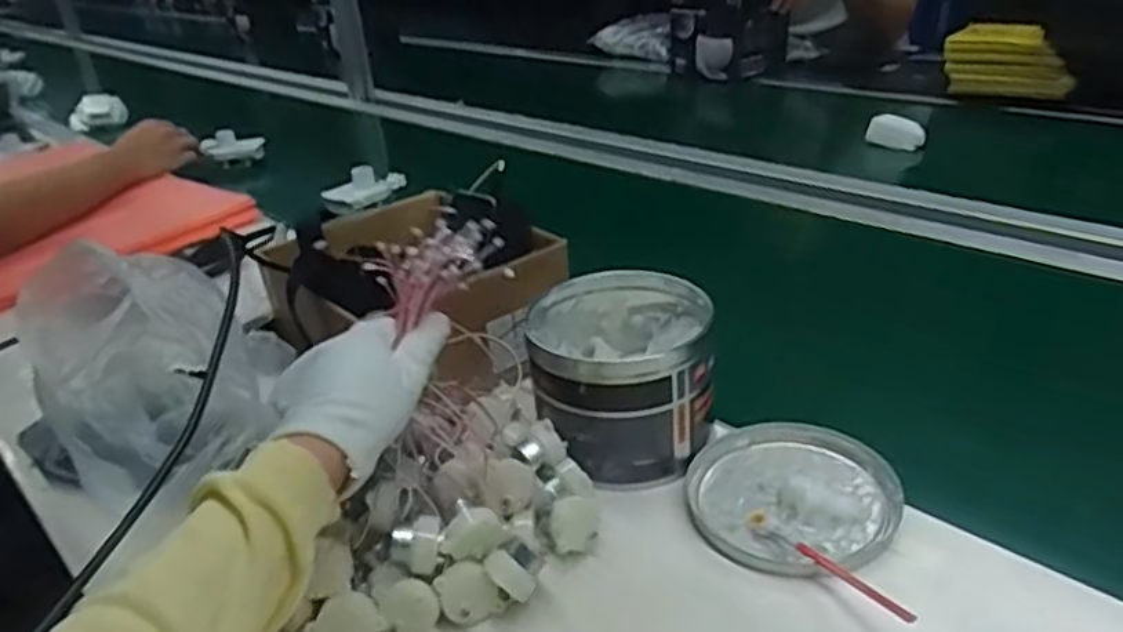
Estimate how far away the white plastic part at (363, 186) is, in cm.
111.2
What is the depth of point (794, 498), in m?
0.52
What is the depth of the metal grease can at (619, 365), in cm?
58.3
